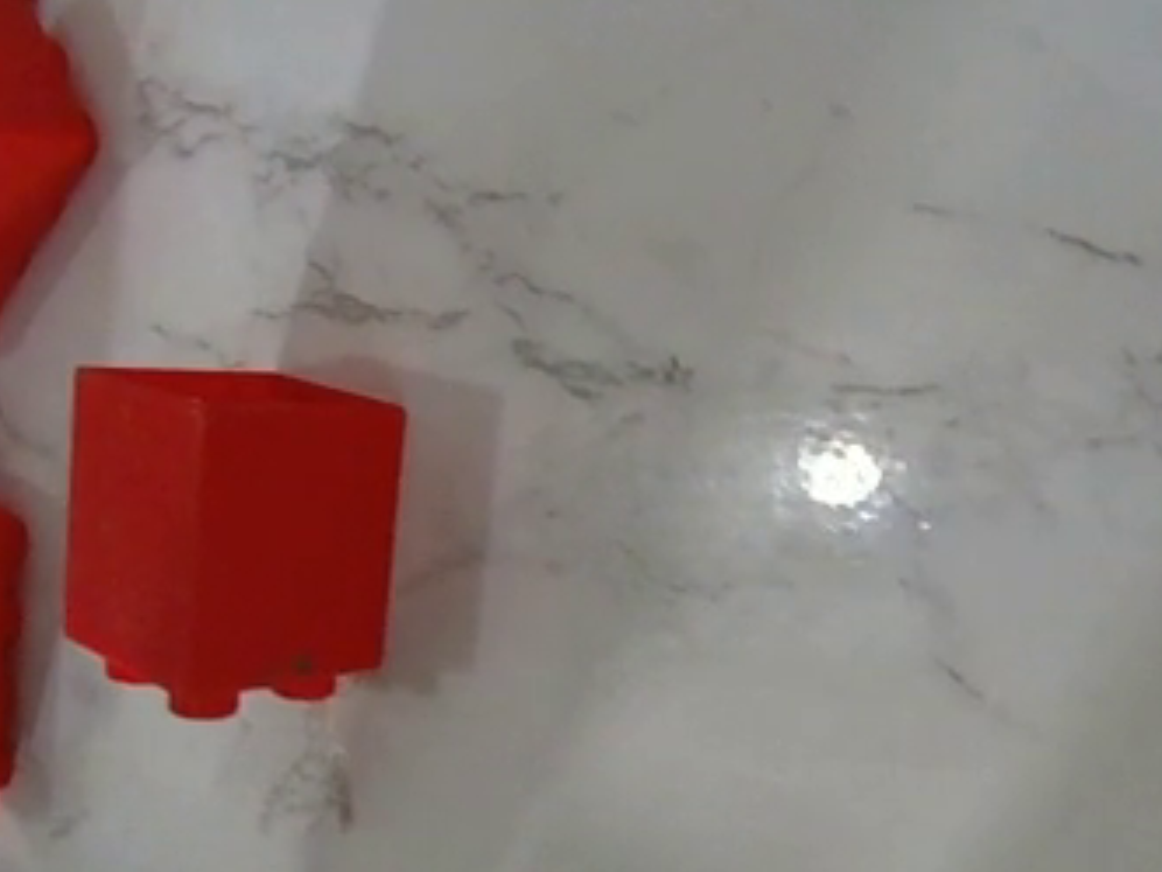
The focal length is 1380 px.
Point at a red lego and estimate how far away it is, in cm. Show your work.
Position in the image: (229, 488)
Endpoints: (72, 538), (390, 550)
Size in pixels = √((390 - 72)² + (550 - 538)²) = 318 px
True size ≈ 4.2 cm
Distance = focal length · true size / size in pixels = 1380 · 4.2 / 318 = 18.2 cm
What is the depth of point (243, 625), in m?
0.179
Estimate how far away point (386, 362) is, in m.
0.193
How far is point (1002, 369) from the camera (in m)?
0.137
